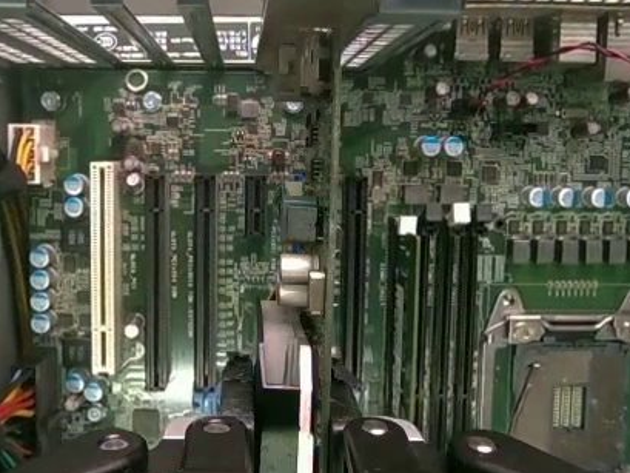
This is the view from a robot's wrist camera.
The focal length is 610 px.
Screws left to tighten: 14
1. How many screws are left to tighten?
There are 14 screws left to tighten.
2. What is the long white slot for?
Plugging in an expansion card
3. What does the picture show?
A black robot gripper holds an upright circuit card over a green motherboard inside a computer case.
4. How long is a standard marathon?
About 42.2 kilometers
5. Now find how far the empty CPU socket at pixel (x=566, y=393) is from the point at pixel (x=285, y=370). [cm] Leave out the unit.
18.9
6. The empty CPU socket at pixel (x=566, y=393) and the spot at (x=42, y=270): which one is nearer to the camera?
spot at (x=42, y=270)
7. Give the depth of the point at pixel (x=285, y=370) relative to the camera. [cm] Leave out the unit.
13.1
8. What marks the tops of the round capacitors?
Blue and silver coloring
